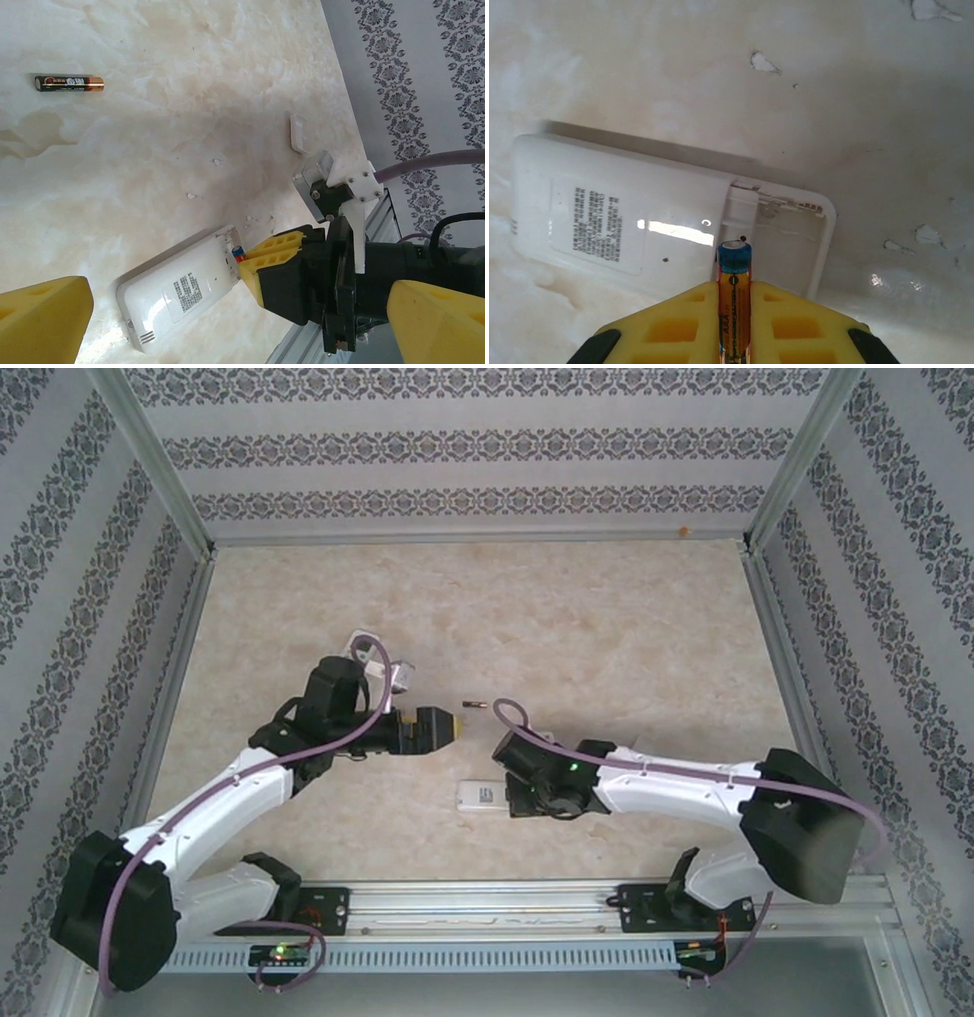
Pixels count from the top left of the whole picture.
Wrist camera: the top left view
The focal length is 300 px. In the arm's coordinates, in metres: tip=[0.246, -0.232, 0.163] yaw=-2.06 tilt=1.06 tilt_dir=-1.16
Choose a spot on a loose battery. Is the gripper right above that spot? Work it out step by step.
Loose battery: pixel (70, 83)
Going straight down, the gripper lands at: (66, 282)
Offset right in the image: about -0.024 m
Offset up in the image: about 0.131 m
Image right, in the arm's axes = (cos(yaw), sin(yaw)) = (cos(-2.06), sin(-2.06)) = (-0.470, -0.883)
Image up, in the arm's axes = (-sin(yaw), cos(yaw)) = (0.883, -0.470)
Move = offset right * image right + offset up * image up = -0.024 * (-0.470, -0.883) + 0.131 * (0.883, -0.470) = (0.127, -0.040) m
New position = tip + move = (0.246, -0.232) + (0.127, -0.040) = (0.373, -0.272) m
Length of the move = sqrt(0.127^2 + (-0.040)^2) = 0.133 m
Lined up (within 0.02 m)? 0.133 >= 0.02, so no
